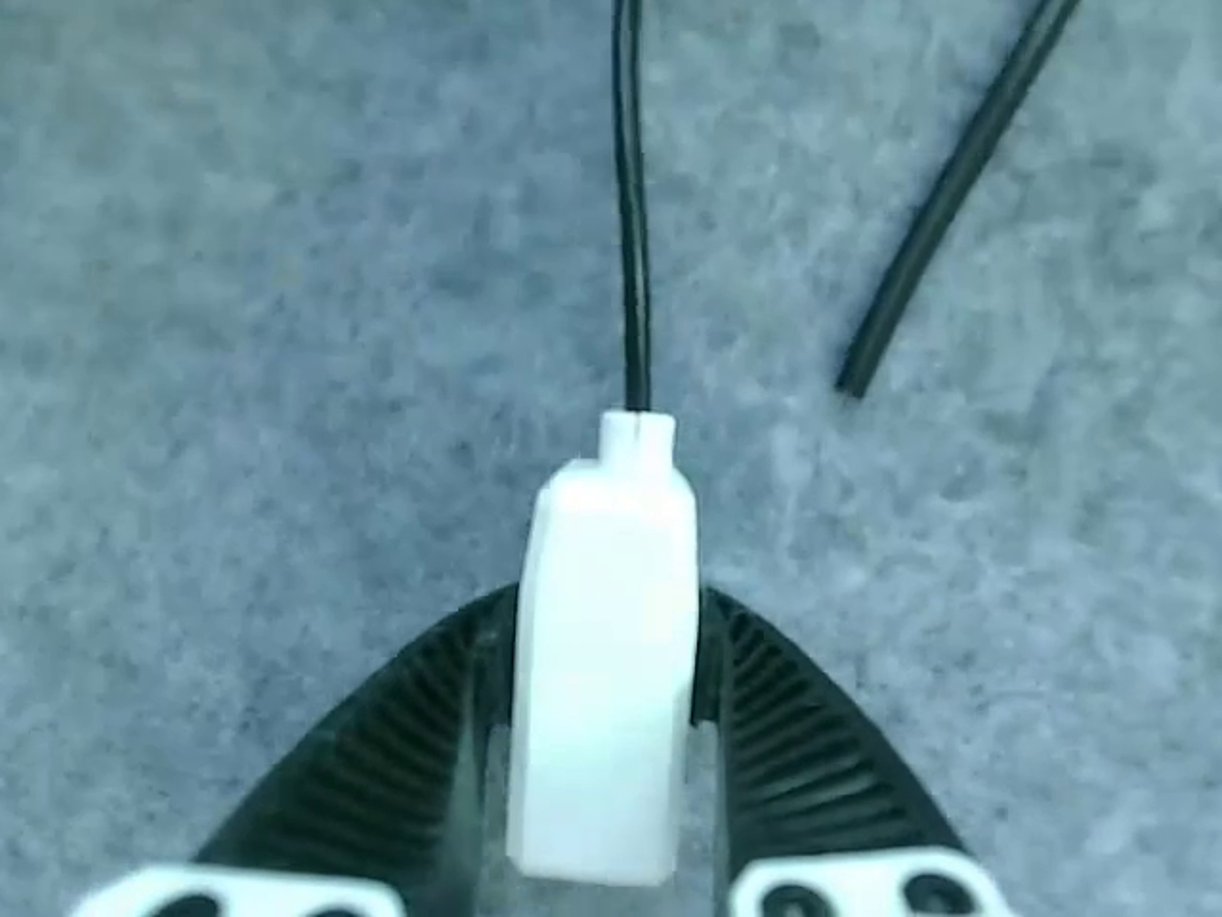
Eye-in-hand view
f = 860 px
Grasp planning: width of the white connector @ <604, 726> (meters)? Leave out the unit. 0.023
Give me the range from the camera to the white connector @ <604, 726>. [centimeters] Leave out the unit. 10.7
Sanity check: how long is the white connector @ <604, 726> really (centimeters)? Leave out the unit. 5.9
